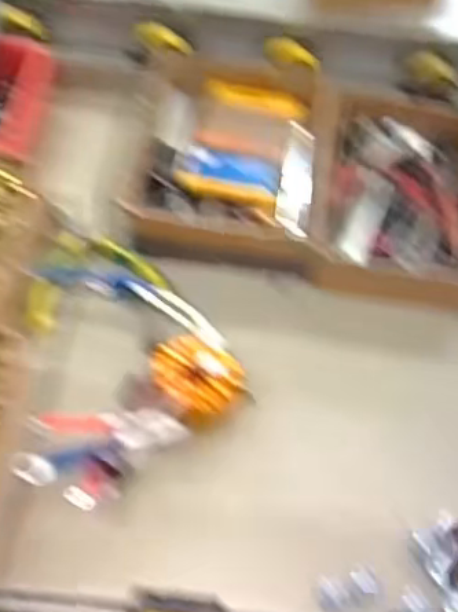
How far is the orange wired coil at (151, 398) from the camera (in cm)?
59.1
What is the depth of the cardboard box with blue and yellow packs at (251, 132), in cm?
72.3
